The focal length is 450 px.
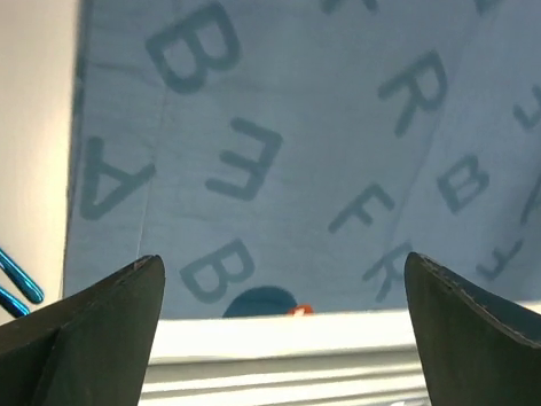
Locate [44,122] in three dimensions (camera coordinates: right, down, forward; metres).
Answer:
(-0.140, -0.050, 0.278)

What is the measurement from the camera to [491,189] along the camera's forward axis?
427mm

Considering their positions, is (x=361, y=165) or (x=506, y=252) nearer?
(x=361, y=165)

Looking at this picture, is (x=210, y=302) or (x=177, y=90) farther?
(x=210, y=302)

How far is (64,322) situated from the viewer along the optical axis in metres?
0.09

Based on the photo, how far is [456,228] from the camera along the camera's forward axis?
0.44 metres

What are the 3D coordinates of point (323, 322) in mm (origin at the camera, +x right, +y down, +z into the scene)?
(52, 117, 435)

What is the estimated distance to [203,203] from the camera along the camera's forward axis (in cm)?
33.6

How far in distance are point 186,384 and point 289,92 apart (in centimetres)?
28.0

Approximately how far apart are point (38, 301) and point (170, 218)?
4.42 inches

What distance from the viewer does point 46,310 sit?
0.314 feet

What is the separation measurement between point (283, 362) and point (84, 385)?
1.240 ft

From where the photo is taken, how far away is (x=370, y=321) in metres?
0.46

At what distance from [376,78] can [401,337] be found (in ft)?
0.97

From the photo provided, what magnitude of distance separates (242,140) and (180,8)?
0.10m

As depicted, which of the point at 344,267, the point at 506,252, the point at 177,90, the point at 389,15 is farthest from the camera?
the point at 506,252

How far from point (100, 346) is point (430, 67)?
0.33 metres

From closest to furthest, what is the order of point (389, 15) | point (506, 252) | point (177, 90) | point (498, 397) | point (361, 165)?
point (498, 397), point (177, 90), point (389, 15), point (361, 165), point (506, 252)

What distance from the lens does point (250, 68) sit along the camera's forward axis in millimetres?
303

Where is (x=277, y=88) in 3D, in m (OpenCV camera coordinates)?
(0.005, -0.080, 0.315)

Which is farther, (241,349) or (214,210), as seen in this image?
(241,349)

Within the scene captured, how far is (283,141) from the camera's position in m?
0.34

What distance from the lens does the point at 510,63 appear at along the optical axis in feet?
1.21
